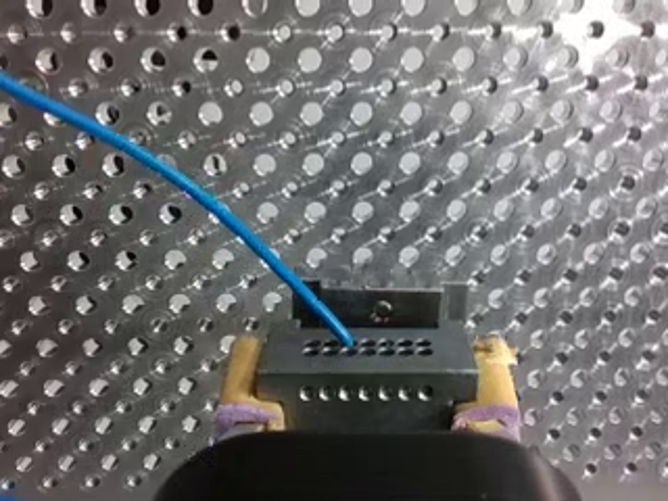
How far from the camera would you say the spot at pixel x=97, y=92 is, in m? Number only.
0.251

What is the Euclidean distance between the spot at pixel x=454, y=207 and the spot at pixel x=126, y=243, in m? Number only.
0.139

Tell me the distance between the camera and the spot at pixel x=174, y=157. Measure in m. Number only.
0.258

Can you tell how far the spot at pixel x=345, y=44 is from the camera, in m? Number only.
0.244

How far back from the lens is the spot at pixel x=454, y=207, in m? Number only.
0.264

